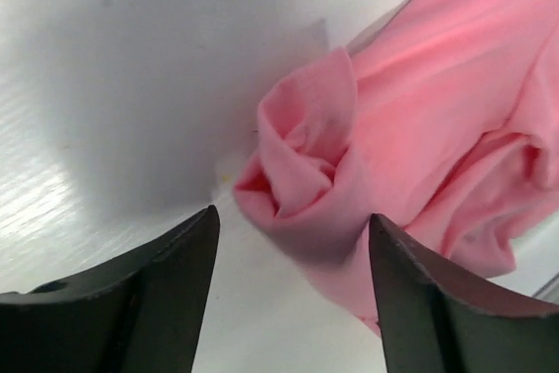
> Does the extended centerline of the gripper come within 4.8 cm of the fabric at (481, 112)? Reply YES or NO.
NO
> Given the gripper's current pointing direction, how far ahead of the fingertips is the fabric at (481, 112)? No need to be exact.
Roughly 3 in
